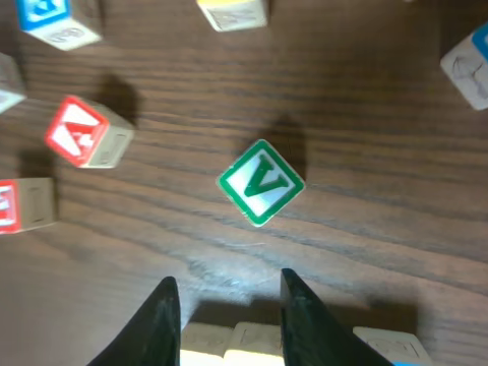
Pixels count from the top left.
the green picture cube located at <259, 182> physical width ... 2.9 cm
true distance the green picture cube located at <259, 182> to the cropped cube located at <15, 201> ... 13.7 cm
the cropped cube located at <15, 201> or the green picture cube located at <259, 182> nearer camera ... The green picture cube
